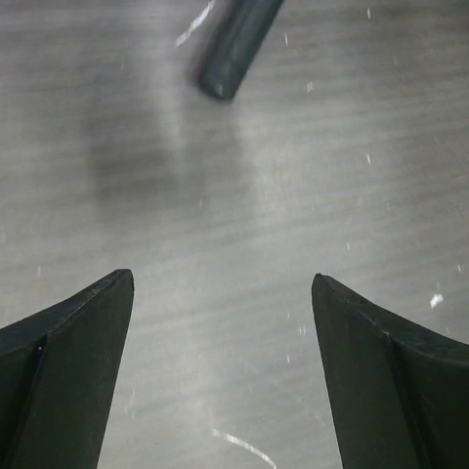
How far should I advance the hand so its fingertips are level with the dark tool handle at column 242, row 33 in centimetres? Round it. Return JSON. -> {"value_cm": 8}
